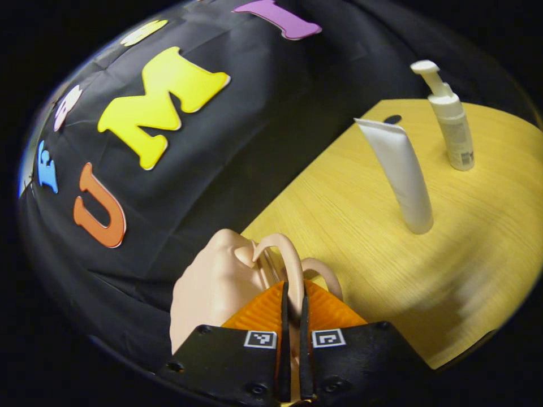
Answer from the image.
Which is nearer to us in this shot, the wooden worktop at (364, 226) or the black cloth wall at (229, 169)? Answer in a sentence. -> Depth-wise, of the wooden worktop at (364, 226) and the black cloth wall at (229, 169), the nearer is the wooden worktop.
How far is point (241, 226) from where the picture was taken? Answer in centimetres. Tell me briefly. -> Point (241, 226) sits 45.9 cm from the camera.
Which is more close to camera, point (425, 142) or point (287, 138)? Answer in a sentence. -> Point (425, 142) and point (287, 138) differ in depth, and the closer of them is point (425, 142).
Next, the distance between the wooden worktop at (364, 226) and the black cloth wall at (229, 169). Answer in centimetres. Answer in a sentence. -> The black cloth wall at (229, 169) lies at a distance from the wooden worktop at (364, 226) of about 30.3 cm.
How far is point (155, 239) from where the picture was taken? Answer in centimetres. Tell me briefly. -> Point (155, 239) is at a depth of 42.8 cm.
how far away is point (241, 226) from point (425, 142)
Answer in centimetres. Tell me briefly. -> The Euclidean distance from point (425, 142) to point (241, 226) measures 45.6 cm.
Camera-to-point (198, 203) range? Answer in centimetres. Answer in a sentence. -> From where the picture was taken, point (198, 203) is about 40.7 cm away.
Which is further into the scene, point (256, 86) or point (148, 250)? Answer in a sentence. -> Between point (256, 86) and point (148, 250), the more distant from the lens is point (148, 250).
